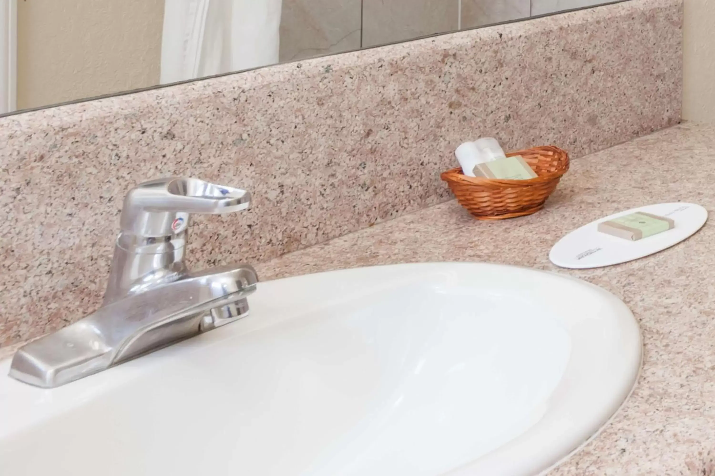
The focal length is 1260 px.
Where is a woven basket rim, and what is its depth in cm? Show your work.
Location: (512, 183)
Opposite edges: (443, 180), (568, 161)
Span in the image = √((568 - 443)² + (180 - 161)²) = 126 px
True span ≈ 12.3 cm
Distance = focal length · true span / span in the image = 1260 · 12.3 / 126 = 123.0 cm
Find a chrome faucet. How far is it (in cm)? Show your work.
Location: (147, 288)
Opposite edges: (46, 387), (244, 192)
Span in the image = √((244 - 46)² + (387 - 192)²) = 278 px
True span ≈ 20.4 cm
Distance = focal length · true span / span in the image = 1260 · 20.4 / 278 = 92.5 cm
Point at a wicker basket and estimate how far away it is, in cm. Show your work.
Location: (510, 190)
Opposite edges: (459, 201), (568, 168)
Span in the image = √((568 - 459)² + (201 - 168)²) = 114 px
True span ≈ 11.2 cm
Distance = focal length · true span / span in the image = 1260 · 11.2 / 114 = 123.8 cm
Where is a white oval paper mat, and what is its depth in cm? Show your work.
Location: (623, 249)
Opposite edges: (551, 259), (707, 215)
Span in the image = √((707 - 551)² + (259 - 215)²) = 162 px
True span ≈ 14.9 cm
Distance = focal length · true span / span in the image = 1260 · 14.9 / 162 = 115.9 cm
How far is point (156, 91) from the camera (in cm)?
105.8
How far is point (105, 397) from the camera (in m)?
0.917
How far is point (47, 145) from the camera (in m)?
0.986
